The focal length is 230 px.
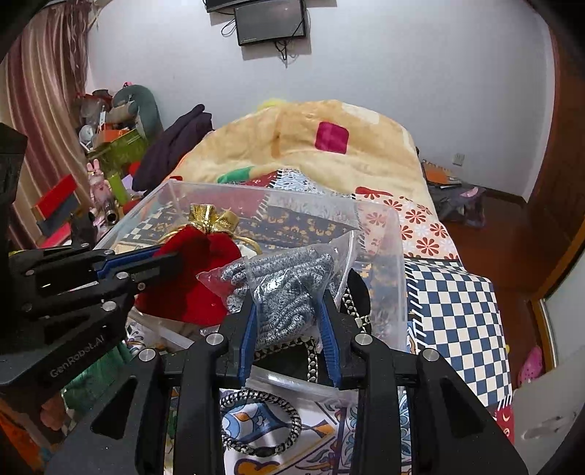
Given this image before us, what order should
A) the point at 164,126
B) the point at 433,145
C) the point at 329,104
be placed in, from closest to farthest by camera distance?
the point at 329,104 → the point at 433,145 → the point at 164,126

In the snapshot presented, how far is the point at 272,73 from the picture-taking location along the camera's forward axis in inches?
42.47

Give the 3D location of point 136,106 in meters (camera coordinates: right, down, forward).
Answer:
(-1.077, -0.984, 1.148)

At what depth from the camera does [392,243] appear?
16.4 cm

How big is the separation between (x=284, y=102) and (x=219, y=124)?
0.486 m

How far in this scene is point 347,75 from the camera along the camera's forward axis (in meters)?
1.010

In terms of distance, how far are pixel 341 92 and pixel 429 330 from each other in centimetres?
135.4

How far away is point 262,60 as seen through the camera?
101.9cm

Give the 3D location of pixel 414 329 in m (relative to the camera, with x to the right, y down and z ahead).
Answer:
(0.119, 0.080, 0.173)

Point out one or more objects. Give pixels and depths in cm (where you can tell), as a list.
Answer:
- pouch [190,278]: 14.4 cm
- patterned bedspread [453,314]: 17.6 cm
- yellow blanket [329,139]: 53.6 cm
- cluttered side table [106,157]: 109.8 cm
- black-and-white braided bracelet [261,424]

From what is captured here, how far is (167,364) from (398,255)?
5.86 inches

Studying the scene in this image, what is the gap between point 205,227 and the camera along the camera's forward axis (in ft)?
0.547

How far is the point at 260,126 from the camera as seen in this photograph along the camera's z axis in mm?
574

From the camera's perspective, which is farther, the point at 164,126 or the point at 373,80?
the point at 164,126

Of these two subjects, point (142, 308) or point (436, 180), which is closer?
point (142, 308)

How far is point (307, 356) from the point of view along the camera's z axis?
127mm

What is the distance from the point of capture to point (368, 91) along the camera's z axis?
1049 mm

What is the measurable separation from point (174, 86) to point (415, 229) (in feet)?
5.570
